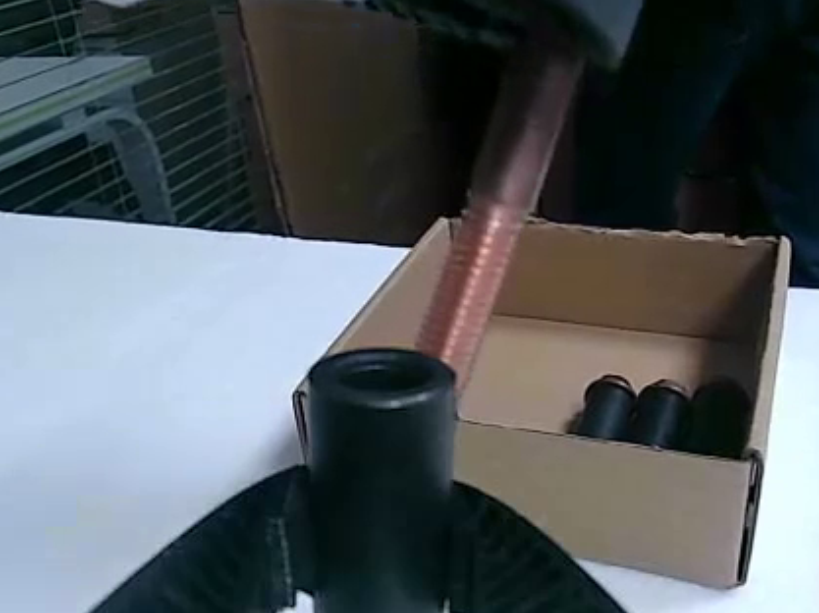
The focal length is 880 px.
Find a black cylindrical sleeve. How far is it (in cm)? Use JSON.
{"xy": [382, 498], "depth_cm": 11.9}
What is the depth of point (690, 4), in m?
0.848
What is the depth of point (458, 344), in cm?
13.1
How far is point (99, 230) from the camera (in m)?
0.577
